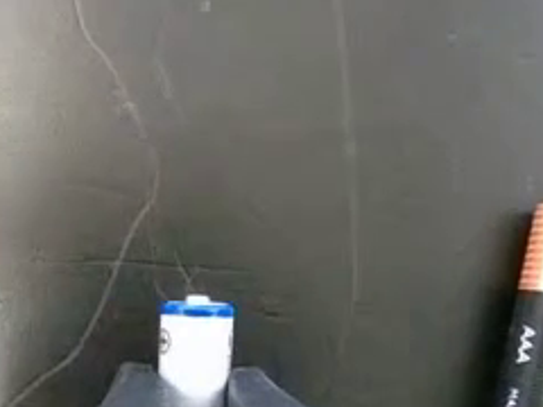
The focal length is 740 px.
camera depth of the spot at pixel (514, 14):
0.10 meters
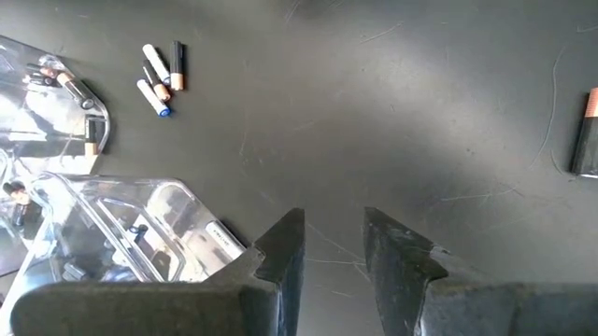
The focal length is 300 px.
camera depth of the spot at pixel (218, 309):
0.04 meters
